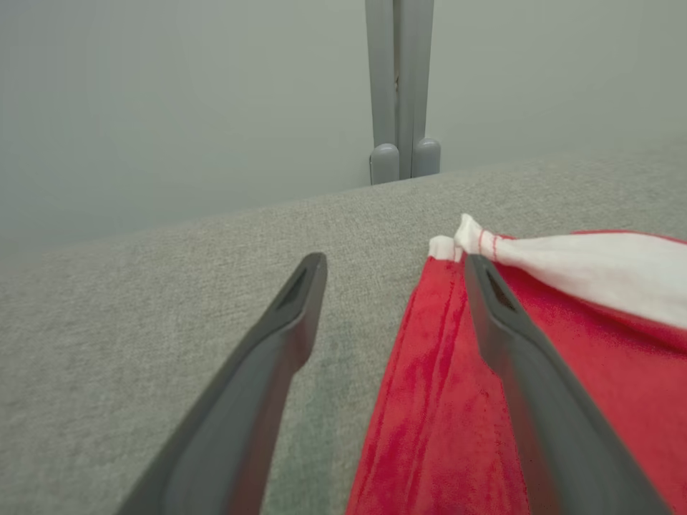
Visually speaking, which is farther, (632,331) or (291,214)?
(291,214)

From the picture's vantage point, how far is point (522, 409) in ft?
0.210

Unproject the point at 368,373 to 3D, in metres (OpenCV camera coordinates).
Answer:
(0.008, 0.037, 0.111)

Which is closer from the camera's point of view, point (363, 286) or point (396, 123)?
point (363, 286)

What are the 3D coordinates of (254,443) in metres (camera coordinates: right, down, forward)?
(-0.016, 0.033, 0.064)

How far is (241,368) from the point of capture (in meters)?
0.071

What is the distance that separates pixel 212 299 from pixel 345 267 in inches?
2.08

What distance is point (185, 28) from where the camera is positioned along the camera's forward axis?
1.131 ft

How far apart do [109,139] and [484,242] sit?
0.433m

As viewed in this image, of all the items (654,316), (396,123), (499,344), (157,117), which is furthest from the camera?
(396,123)

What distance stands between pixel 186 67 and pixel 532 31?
40.5cm

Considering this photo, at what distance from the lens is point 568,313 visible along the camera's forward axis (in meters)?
0.116

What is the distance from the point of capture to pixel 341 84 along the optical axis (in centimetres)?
40.9

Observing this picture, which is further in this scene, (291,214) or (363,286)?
(291,214)

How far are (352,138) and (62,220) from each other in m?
0.371

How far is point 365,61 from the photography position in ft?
1.300

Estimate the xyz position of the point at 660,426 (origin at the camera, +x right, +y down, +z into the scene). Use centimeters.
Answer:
(8.4, 4.6, 8.3)

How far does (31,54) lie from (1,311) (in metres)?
0.320

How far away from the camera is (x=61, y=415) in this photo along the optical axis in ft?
0.371

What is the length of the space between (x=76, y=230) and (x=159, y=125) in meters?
0.185

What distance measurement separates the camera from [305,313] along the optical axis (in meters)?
0.085

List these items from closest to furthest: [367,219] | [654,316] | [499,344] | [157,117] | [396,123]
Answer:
1. [499,344]
2. [654,316]
3. [367,219]
4. [157,117]
5. [396,123]

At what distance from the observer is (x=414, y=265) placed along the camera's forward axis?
0.144m
